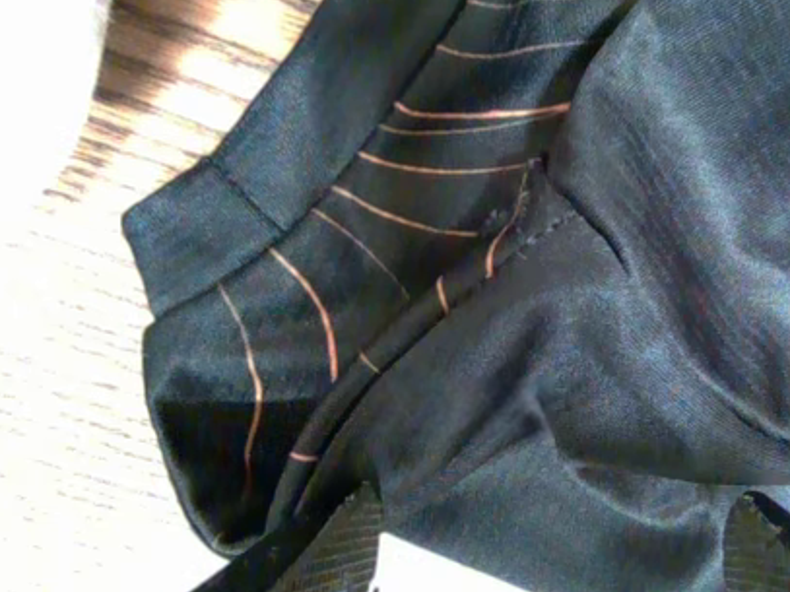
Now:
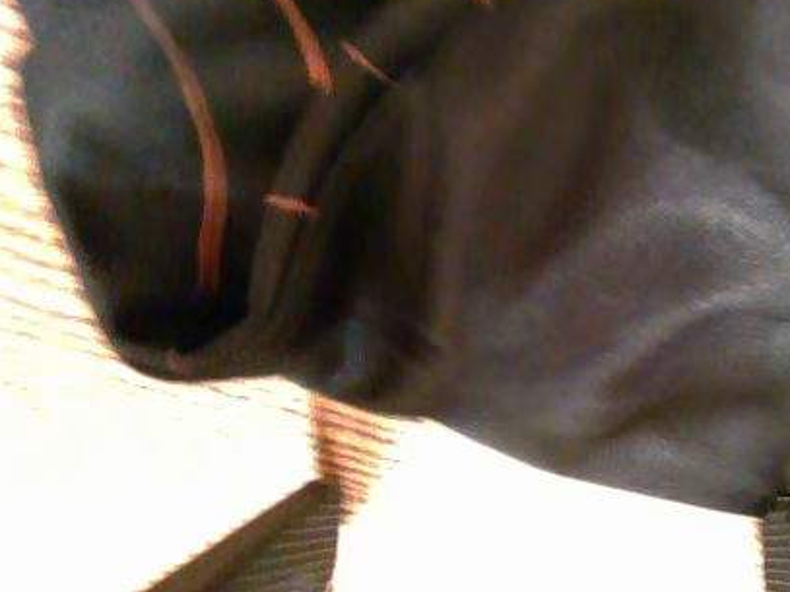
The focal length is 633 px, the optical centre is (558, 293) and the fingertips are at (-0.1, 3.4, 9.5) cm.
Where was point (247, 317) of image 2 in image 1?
[274, 503]
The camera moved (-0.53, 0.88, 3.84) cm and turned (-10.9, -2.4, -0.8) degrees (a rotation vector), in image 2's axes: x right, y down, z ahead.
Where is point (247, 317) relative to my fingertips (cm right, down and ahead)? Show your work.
In image 1: (274, 503)
Lens distortion: small
With the camera's turn undone = (274, 503) rotated by (10.9, 2.4, 0.8) degrees = (314, 370)
Disparity in x = 314 - 247 = 67 px
Pixels from centre = 314 - 558 = -244 px
Depth = (focal length * move right - pixels from centre * move ahead) / disparity = (633 * (-0.53) - (-244) * 3.84) / 67 = (-335.49 - (-936.96)) / 67 = 601.47 / 67 = 9.0 cm
Right of the camera = (x - centre x) * depth / focal length = (247 - 558) * 9.0 / 633 = -4.4 cm
Down from the camera = (y - centre y) * depth / focal length = (317 - 293) * 9.0 / 633 = 0.3 cm
From the fingertips = (right, down, depth) - fingertips = (-4.4, 0.3, 9.0) - (-0.1, 3.4, 9.5) = (-4.3, -3.1, -0.5) cm
Between the fingers? no
